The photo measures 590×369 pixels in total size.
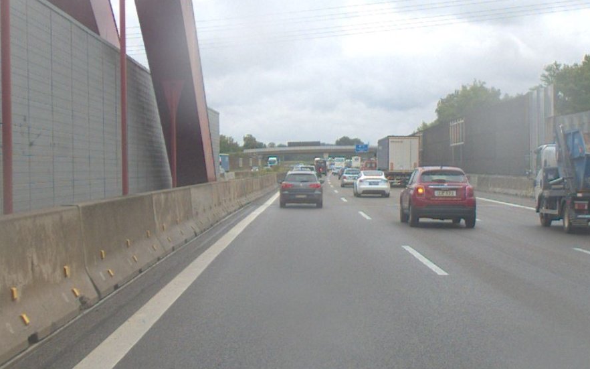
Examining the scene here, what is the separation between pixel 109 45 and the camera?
94.8 ft

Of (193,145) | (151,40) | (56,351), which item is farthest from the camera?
(193,145)

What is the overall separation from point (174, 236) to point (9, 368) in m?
11.3

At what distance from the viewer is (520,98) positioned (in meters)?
73.8

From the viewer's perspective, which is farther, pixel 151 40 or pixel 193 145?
pixel 193 145

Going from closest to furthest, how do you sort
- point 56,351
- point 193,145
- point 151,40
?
point 56,351 → point 151,40 → point 193,145

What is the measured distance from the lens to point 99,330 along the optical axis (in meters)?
10.2

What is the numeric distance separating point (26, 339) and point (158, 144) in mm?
30261

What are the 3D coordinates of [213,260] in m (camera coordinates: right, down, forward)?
(-1.35, 1.19, 17.85)

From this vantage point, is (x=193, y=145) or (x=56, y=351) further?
(x=193, y=145)

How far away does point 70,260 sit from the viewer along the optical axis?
36.4ft

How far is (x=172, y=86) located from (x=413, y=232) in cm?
1110

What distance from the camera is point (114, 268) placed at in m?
13.2

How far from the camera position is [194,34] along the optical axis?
34.0 meters

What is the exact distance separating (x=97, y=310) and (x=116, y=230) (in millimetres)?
2495

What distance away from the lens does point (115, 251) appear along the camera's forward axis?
44.7 feet

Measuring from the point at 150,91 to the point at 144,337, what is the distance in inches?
1089

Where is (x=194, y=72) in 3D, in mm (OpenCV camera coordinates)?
(-3148, -3351, 33926)

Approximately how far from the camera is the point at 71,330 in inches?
396

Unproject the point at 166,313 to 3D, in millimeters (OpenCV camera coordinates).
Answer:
(-1352, 1290, 11425)

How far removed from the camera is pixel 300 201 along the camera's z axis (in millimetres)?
41324

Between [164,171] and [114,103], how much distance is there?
11.1m
